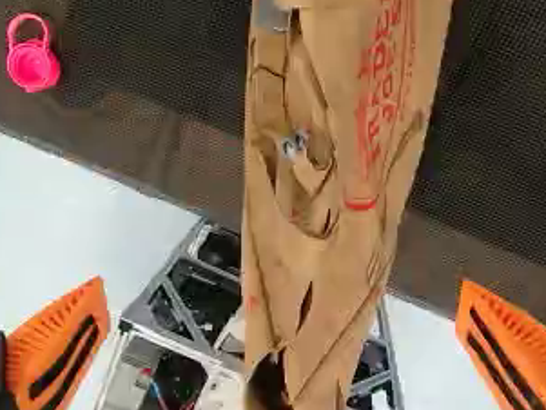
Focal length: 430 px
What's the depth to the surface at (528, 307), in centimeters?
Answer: About 54.9 centimeters from the camera.
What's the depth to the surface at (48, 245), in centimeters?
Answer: Roughly 139.9 centimeters.
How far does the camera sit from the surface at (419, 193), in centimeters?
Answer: 51.3 centimeters or so.
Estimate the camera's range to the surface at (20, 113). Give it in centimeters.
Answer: Depth: 55.1 centimeters.
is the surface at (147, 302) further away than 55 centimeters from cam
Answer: Yes.
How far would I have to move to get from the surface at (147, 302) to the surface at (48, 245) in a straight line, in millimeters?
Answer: About 771 millimeters apart.
